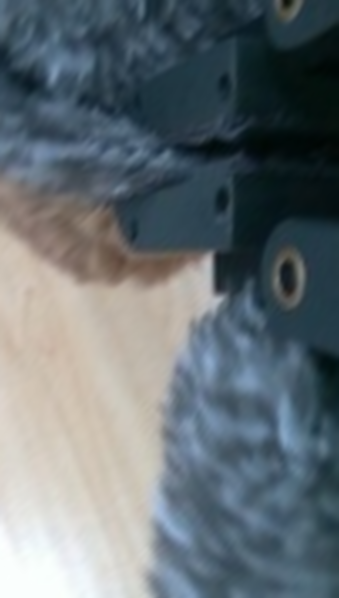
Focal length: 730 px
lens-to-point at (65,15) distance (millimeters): 115
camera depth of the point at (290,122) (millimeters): 84
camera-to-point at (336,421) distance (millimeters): 82
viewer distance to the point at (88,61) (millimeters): 117
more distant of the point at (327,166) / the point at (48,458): point at (48,458)
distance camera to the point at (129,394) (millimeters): 255
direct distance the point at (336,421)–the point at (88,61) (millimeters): 70
